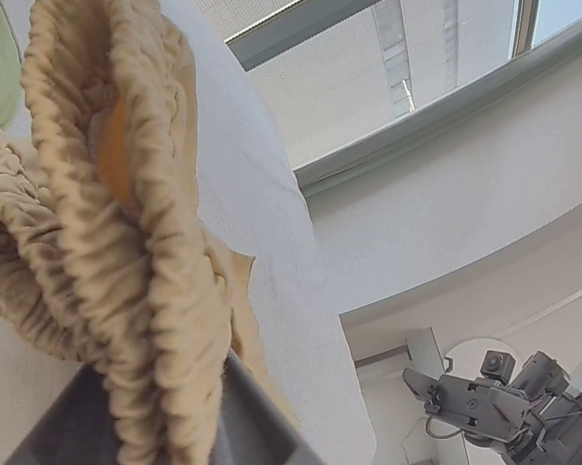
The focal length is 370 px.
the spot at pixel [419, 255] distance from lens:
2.160 meters
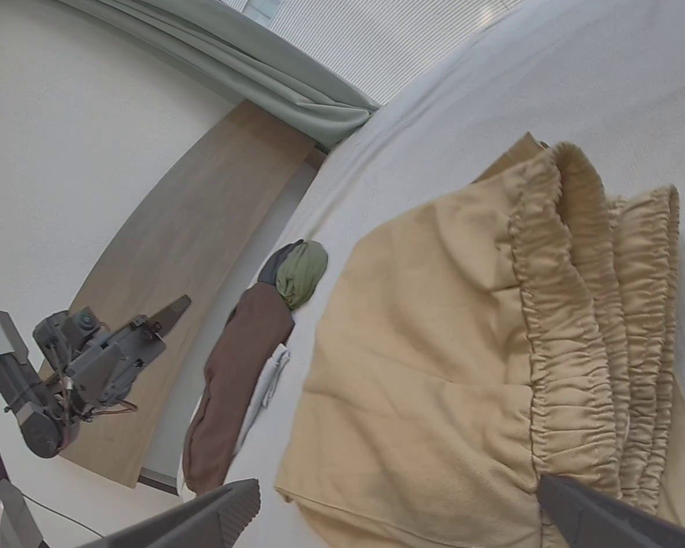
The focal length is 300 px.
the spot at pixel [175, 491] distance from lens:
0.675 meters
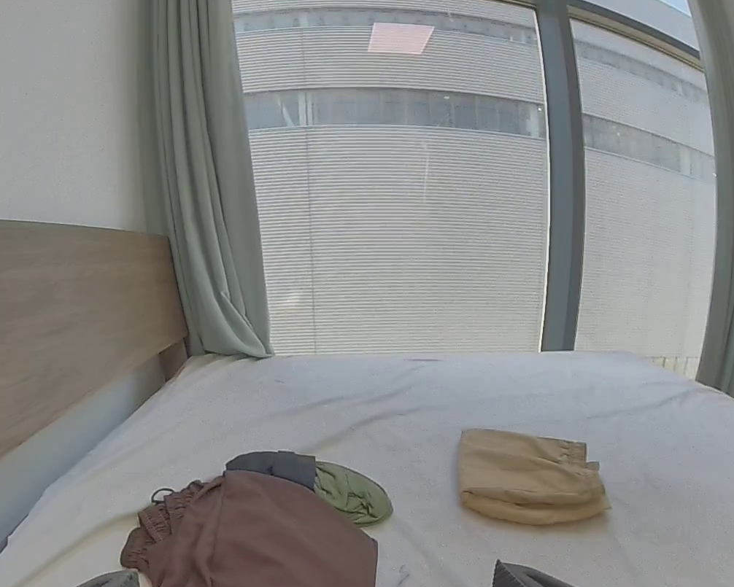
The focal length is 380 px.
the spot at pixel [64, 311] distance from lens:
0.638 meters
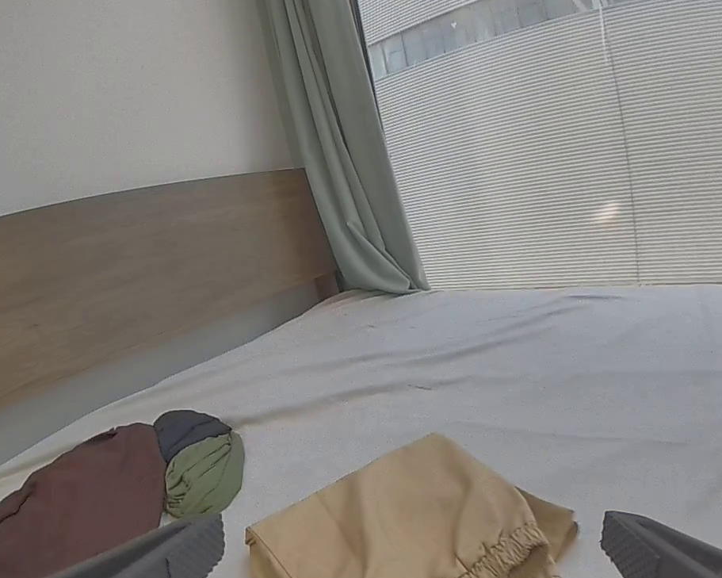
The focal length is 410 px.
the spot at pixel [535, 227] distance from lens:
1.177 meters
